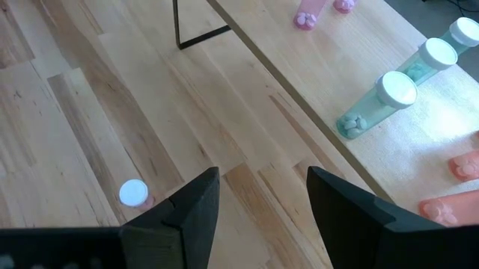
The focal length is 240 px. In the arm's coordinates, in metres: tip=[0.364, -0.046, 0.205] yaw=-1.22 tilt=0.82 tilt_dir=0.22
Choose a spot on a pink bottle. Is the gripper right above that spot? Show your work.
Pink bottle: pixel (462, 164)
Where the gripper would land: (229, 224)
Error right in the picture ≈ 0.188 m
Error up in the picture ≈ 0.036 m
Picture right, in the arm's axes = (cos(yaw), sin(yaw)) = (cos(-1.22), sin(-1.22)) = (0.344, -0.939)
Picture up, in the arm's axes = (-sin(yaw), cos(yaw)) = (0.939, 0.344)
Move = error right × picture right + error up × picture up = 0.188 × (0.344, -0.939) + 0.036 × (0.939, 0.344) = (0.098, -0.164) m
Target = tip + move = (0.364, -0.046) + (0.098, -0.164) = (0.462, -0.210) m
Length of the move = √(0.098² + (-0.164)²) = 0.191 m
Lined up (within 0.02 m)? 0.191 ≥ 0.02, so no
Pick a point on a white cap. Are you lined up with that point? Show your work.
White cap: pixel (397, 89)
Where the gripper would land: (229, 224)
Error right in the picture ≈ 0.089 m
Error up in the picture ≈ 0.063 m
Picture right, in the arm's axes = (cos(yaw), sin(yaw)) = (cos(-1.22), sin(-1.22)) = (0.344, -0.939)
Picture up, in the arm's axes = (-sin(yaw), cos(yaw)) = (0.939, 0.344)
Move = error right × picture right + error up × picture up = 0.089 × (0.344, -0.939) + 0.063 × (0.939, 0.344) = (0.090, -0.062) m
Target = tip + move = (0.364, -0.046) + (0.090, -0.062) = (0.454, -0.108) m
Length of the move = √(0.090² + (-0.062)²) = 0.109 m
Lined up (within 0.02 m)? 0.109 ≥ 0.02, so no
